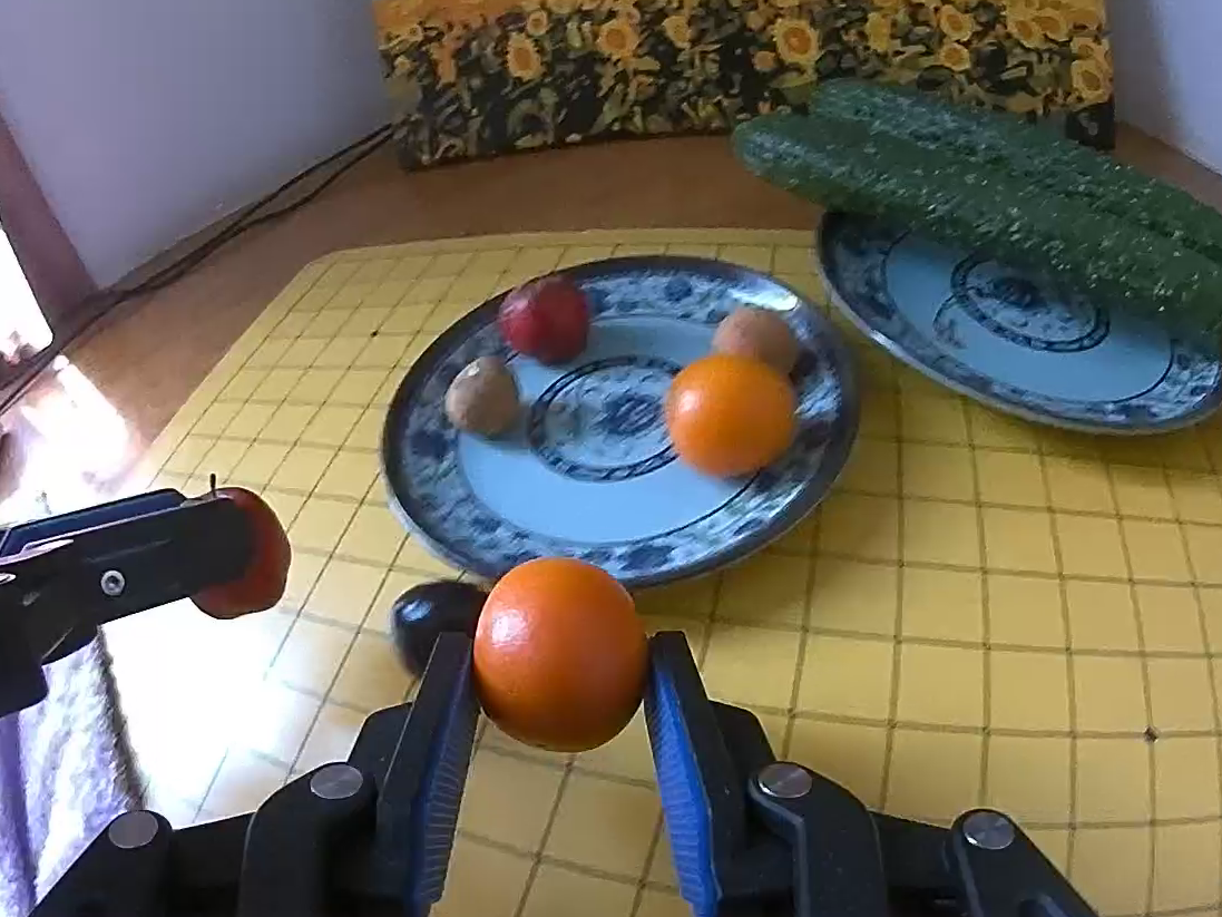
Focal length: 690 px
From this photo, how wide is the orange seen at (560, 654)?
2.9 cm

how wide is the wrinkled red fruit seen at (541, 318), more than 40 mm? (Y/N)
N

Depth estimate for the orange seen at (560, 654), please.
10.4 cm

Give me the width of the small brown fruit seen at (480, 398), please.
2.4 cm

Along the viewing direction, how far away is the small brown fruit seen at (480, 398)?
20.8 cm

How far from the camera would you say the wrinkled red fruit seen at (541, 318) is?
22.2 cm

